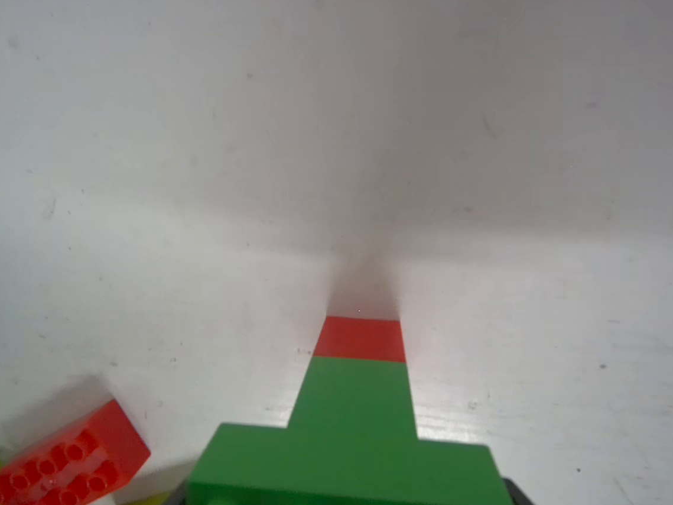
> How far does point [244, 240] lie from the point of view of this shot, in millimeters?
Around 167 mm
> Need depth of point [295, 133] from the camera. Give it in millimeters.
Around 158 mm
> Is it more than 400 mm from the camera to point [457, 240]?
No
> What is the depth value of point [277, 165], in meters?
Around 0.16 m
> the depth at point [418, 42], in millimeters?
Around 149 mm
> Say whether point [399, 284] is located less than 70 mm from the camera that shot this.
No
